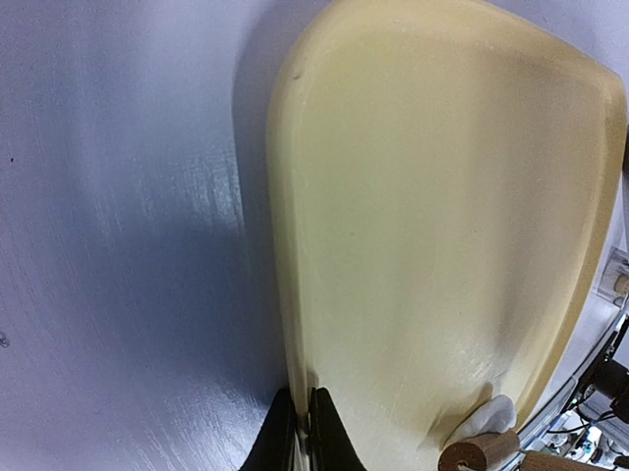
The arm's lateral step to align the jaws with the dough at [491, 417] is 11.5 cm right.
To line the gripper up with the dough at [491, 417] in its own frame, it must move 9.0 cm down.
